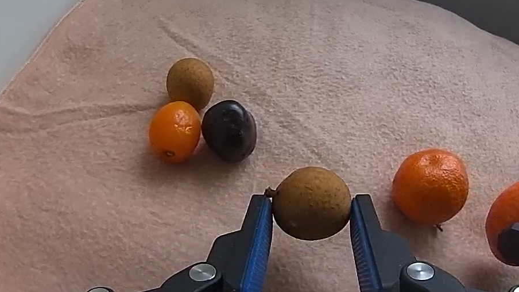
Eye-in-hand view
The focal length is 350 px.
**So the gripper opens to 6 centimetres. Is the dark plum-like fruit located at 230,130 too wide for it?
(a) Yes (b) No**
b

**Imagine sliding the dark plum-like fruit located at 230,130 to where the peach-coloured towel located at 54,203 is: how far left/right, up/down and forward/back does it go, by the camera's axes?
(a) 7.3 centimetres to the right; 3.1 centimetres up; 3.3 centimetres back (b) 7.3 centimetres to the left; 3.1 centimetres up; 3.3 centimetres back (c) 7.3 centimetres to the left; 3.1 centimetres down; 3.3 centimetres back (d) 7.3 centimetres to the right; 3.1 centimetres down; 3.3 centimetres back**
c

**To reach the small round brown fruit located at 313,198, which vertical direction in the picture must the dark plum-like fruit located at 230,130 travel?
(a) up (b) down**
b

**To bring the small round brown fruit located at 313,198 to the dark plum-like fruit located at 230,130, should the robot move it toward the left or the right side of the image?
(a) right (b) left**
b

